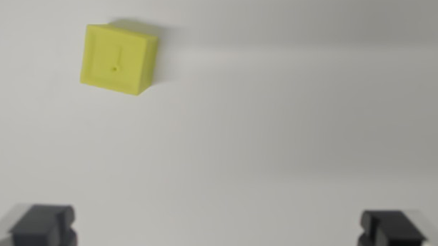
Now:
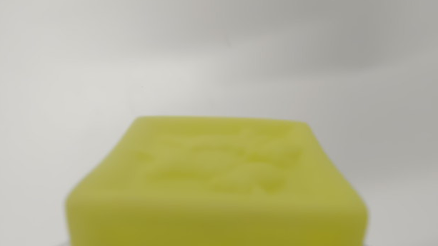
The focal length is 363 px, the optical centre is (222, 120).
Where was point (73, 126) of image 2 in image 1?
[12, 60]
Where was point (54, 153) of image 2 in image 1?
out of view
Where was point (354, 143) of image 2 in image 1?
[219, 114]
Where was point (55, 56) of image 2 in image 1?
[8, 5]
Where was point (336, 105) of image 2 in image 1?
[209, 83]
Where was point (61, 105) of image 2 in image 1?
[6, 43]
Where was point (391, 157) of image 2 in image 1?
[244, 129]
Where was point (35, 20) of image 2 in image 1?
out of view
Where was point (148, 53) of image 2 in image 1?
[77, 16]
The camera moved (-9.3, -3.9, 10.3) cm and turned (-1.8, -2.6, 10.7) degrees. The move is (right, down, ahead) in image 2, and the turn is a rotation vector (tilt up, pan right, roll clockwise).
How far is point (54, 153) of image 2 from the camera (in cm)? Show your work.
Match in image 1: out of view, so can't triangulate
Depth ≈ 29.6 cm
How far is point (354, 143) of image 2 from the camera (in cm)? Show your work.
Match in image 1: (219, 114)
Lens distortion: small
With the camera's turn undone = (219, 114) rotated by (1.8, 2.6, -10.7) degrees = (233, 102)
Shift in x = 233 - 354 = -121 px
Pixels from centre = 233 - 222 = 11 px
Depth = (focal length × move right - pixels from centre × move ahead) / shift = (363 × (-9.3) - 11 × 10.3) / (-121) = (-3375.9 - 113.3) / (-121) = -3489.2 / (-121) = 28.8 cm
